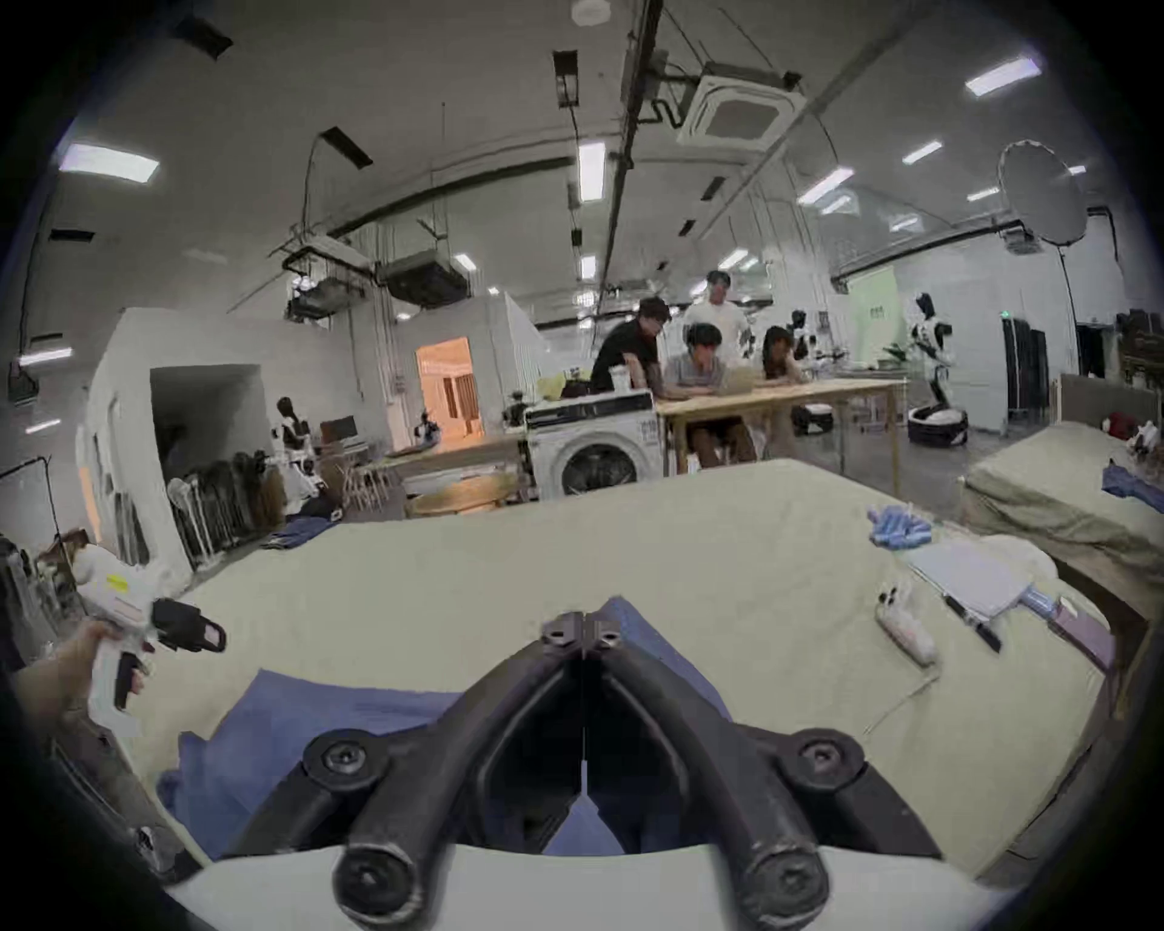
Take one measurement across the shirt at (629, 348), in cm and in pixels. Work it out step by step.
Real span ~ 46.5 cm
Opposite edges: (592, 371), (651, 336)
Span in pixels = sqrt((651 - 592)**2 + (371 - 336)**2) = 69 px
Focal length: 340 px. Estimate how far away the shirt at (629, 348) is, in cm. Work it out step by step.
Depth = focal length * real span / span in pixels = 340 * 46.5 / 69 = 229.1 cm
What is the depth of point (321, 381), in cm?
471.9
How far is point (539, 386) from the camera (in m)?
7.731
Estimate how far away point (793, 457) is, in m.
2.190
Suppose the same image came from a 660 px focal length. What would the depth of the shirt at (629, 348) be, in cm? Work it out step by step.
Depth = focal length * real span / span in pixels = 660 * 46.5 / 69 = 444.8 cm
